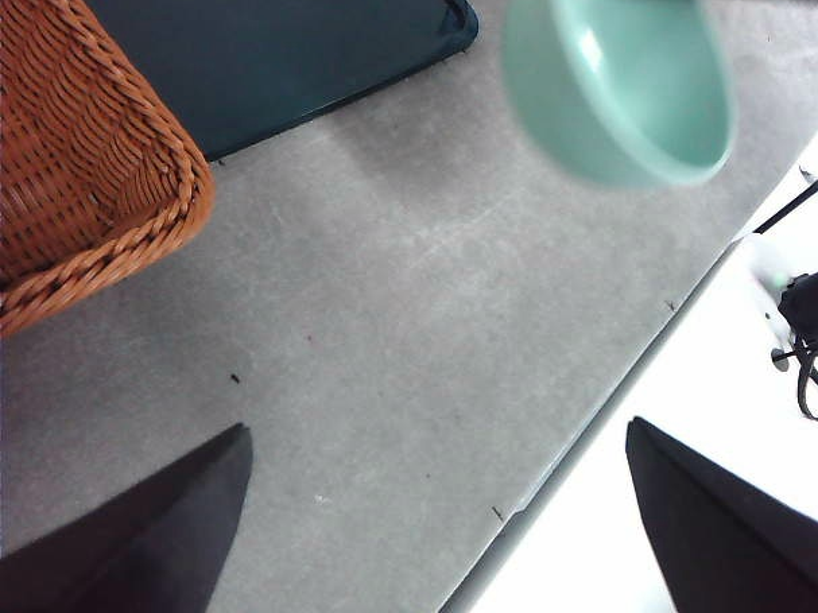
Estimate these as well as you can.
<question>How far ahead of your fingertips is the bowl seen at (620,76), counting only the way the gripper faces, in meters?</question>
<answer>Around 0.241 m forward.</answer>
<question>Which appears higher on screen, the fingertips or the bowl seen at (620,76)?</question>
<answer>The bowl seen at (620,76) is higher in the image.</answer>
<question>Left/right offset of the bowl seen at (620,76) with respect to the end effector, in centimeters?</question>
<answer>From here, 9.4 cm to the right.</answer>
